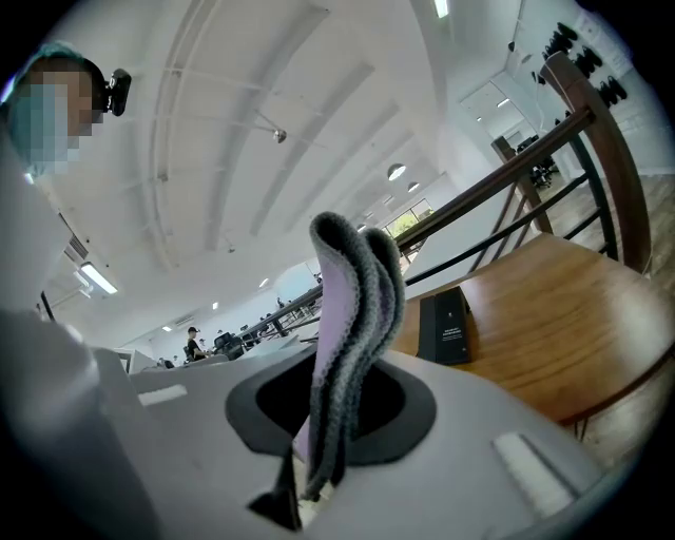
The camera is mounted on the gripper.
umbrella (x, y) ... Not visible.
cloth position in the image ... x=352, y=306
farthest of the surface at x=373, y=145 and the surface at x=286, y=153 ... The surface at x=373, y=145.
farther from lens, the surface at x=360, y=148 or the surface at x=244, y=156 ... The surface at x=360, y=148.
